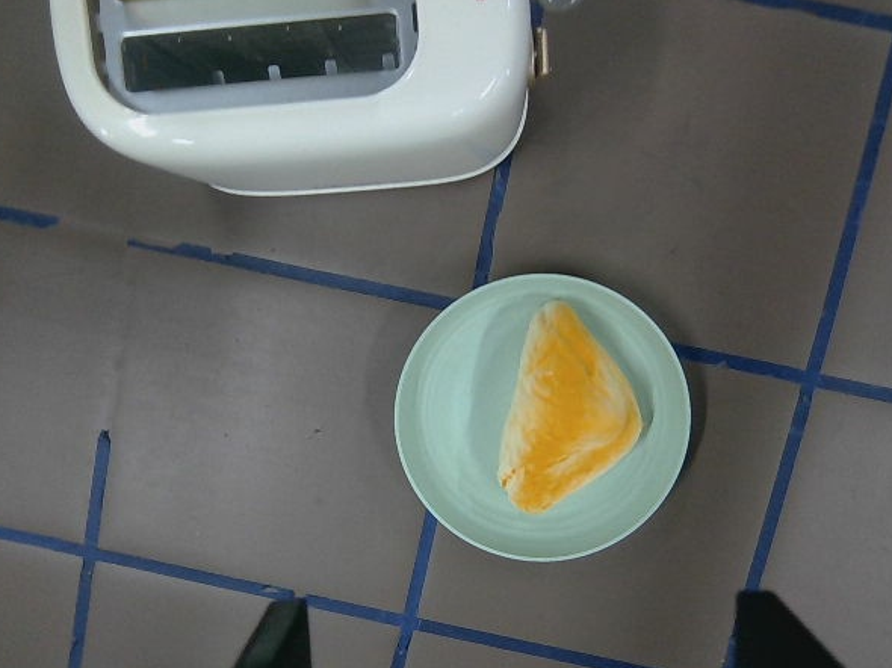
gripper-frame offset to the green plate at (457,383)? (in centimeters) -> Left by 1.9cm, up by 0.3cm, forward by 33.1cm.
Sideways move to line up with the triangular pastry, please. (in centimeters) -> Right by 5.7cm.
